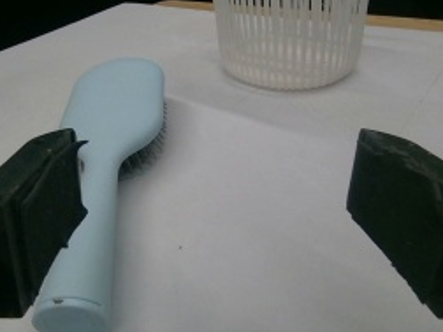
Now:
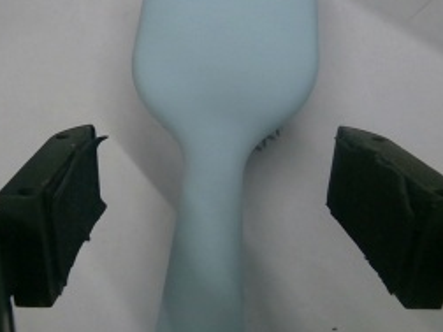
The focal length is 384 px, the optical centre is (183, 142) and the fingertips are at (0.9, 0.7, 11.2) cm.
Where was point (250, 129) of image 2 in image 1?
[121, 144]
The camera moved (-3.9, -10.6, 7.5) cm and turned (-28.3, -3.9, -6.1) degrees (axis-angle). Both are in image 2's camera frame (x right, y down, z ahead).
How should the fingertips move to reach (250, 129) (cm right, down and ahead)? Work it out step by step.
In image 1: (121, 144)
Lens distortion: small
Without the rotation = (121, 144) rotated by (28.3, 3.9, 6.1) degrees = (153, -67)
Disparity in y = -67 − 129 = -196 px
Pixels from centre = -67 − 142 = -209 px
Depth = (focal length × move down − pixels from centre × move ahead) ÷ disparity = (384 × (-10.6) − (-209) × 7.5) ÷ (-196) = (-4070.4 − (-1567.5)) ÷ (-196) = -2502.9 ÷ (-196) = 12.8 cm
Right of the camera = (x − centre x) × depth ÷ focal length = (250 − 183) × 12.8 ÷ 384 = 2.2 cm
Down from the camera = (y − centre y) × depth ÷ focal length = (129 − 142) × 12.8 ÷ 384 = -0.4 cm
Offset = (right, down, depth) − fingertips = (2.2, -0.4, 12.8) − (0.9, 0.7, 11.2) = (1.3, -1.1, 1.6) cm
If I closed now, would that point be between the fingertips? no
